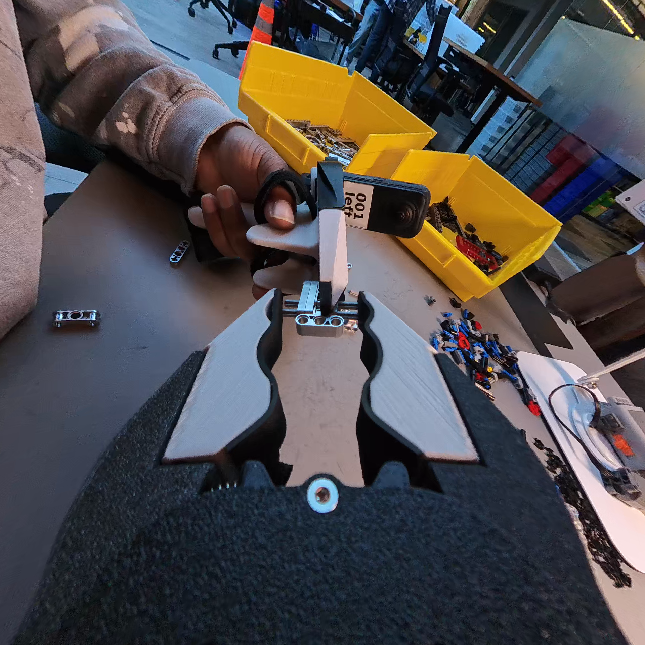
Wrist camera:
Where along the depth axis is the point at (91,227), counting from the camera?
a. 221 mm
b. 434 mm
a.
Can you tell me which is farther away, the point at (613,383) or the point at (175,77)?
a. the point at (613,383)
b. the point at (175,77)
a.
Can you measure the point at (368,233) to the point at (37,71)?
a. 178 mm
b. 88 mm
c. 717 mm
d. 357 mm
d.
